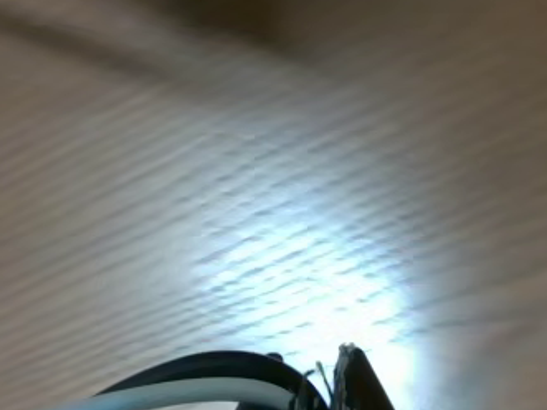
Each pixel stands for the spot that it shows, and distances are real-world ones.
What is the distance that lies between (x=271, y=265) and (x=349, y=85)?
6.1 centimetres

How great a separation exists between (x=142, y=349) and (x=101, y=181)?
0.061 meters

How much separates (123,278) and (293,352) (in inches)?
2.46

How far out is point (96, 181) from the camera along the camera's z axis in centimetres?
16.1

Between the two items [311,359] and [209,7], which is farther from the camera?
[311,359]

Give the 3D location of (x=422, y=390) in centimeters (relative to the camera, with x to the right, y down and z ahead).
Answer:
(5.4, 6.8, 19.2)

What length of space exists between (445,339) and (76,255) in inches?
4.95

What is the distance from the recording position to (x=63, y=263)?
0.561 feet

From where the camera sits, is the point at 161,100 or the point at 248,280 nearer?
the point at 161,100

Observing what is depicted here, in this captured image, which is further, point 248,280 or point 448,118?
point 248,280

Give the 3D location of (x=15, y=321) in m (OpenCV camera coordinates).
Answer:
(-0.084, 0.038, 0.179)

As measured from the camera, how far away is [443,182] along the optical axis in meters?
0.161

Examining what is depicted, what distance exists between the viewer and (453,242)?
6.65 inches

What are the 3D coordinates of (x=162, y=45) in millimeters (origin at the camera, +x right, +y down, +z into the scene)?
(-29, -43, 146)

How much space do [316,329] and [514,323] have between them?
0.227ft

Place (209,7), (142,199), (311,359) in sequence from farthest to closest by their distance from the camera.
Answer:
(311,359)
(142,199)
(209,7)

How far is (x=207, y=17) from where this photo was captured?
143 mm

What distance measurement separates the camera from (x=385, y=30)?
144mm

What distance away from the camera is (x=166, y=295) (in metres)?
0.176

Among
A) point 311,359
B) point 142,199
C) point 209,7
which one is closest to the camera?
point 209,7

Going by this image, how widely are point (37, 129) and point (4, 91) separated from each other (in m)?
0.013

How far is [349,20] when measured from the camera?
143 millimetres

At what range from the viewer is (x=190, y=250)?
169 mm
